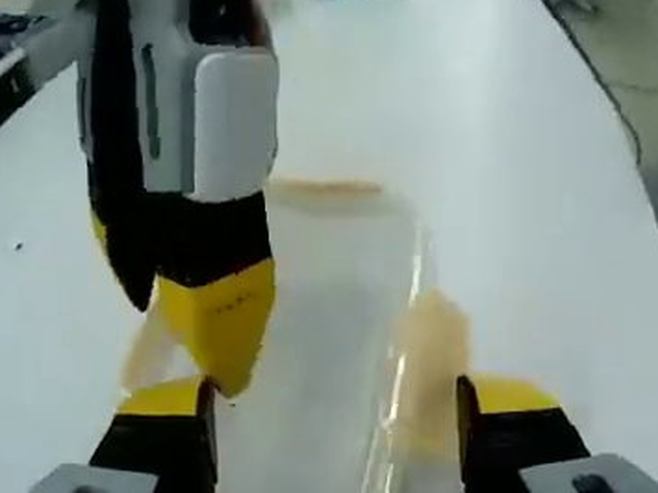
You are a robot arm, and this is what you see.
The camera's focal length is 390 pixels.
The direct distance between the surface at column 373, row 366 and the surface at column 416, row 50 works out to 384 mm.
The camera sees the surface at column 638, row 403 at a depth of 149 mm.
As the crow flies, the surface at column 632, row 225 to the surface at column 638, row 403 is 129 mm.
From where the picture was taken, the surface at column 416, row 50 is about 428 mm away.
The surface at column 575, row 62 appears at a camera distance of 358 mm.
As the crow flies, the surface at column 586, row 15 to the surface at column 28, row 353 is 3318 mm.
The picture puts the surface at column 586, row 15 at a depth of 2065 mm.
